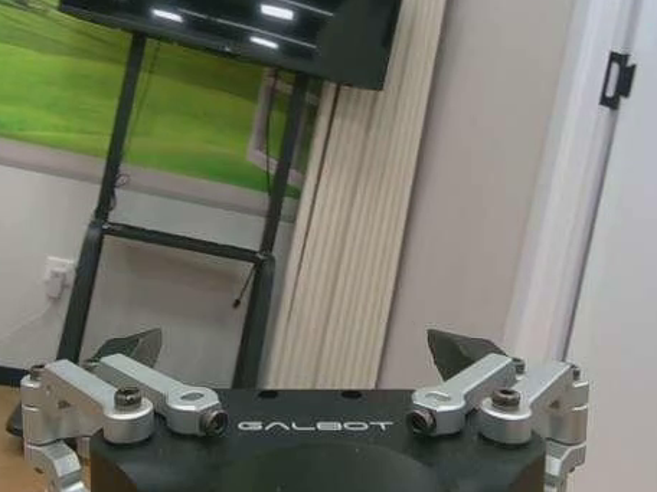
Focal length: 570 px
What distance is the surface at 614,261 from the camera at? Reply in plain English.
In this image, the depth of the surface at 614,261 is roughly 131 cm.
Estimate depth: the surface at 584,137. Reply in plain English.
From the viewpoint of this photo, the surface at 584,137 is 132 cm away.
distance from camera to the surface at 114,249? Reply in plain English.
The camera sees the surface at 114,249 at a depth of 177 cm.
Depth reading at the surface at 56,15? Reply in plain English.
Seen from the camera, the surface at 56,15 lies at a depth of 163 cm.
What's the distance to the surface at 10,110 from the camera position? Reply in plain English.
Looking through the camera, the surface at 10,110 is about 163 cm away.
